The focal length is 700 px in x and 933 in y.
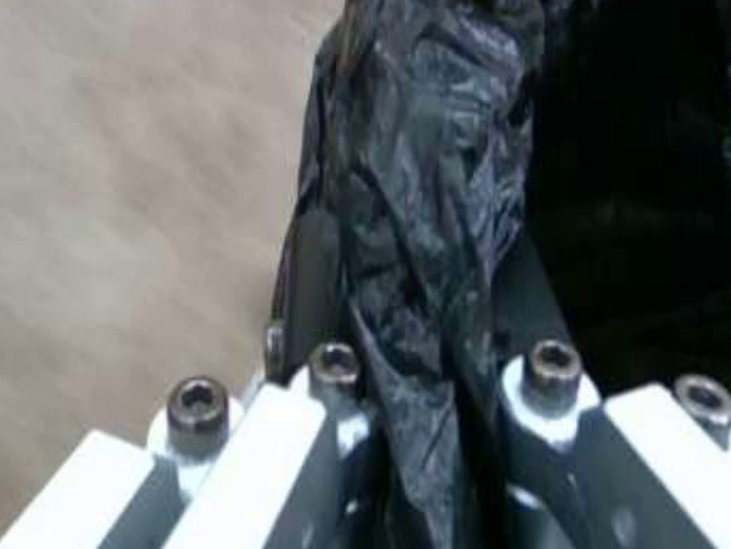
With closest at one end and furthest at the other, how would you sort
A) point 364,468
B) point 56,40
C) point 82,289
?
point 364,468, point 82,289, point 56,40

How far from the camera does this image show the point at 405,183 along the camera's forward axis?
104mm

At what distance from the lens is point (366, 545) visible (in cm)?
9.9

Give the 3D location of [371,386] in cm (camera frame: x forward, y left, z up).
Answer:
(9.9, -0.1, -1.2)

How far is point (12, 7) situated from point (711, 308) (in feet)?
2.393

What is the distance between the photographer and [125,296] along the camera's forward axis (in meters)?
0.595

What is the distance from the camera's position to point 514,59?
0.115 metres

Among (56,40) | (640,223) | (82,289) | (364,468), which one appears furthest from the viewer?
(56,40)

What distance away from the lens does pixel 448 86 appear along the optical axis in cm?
10.9

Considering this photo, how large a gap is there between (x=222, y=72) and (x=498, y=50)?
758mm

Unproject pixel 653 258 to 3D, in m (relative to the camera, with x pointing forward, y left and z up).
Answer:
(0.205, -0.083, 0.004)

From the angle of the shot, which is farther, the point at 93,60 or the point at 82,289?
the point at 93,60

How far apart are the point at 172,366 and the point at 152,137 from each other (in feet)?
0.718

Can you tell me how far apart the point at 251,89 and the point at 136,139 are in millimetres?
177

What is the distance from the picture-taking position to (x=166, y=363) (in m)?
0.579

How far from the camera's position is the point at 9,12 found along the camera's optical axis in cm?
71.0

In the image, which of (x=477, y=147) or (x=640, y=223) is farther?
(x=640, y=223)

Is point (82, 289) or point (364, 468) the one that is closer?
point (364, 468)

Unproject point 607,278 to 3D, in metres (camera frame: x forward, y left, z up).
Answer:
(0.207, -0.070, 0.000)

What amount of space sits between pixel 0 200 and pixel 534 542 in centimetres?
59.8

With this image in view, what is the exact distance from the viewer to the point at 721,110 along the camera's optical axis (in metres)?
0.190

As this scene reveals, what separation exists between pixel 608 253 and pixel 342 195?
0.122m

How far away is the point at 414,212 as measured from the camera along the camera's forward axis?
0.102m
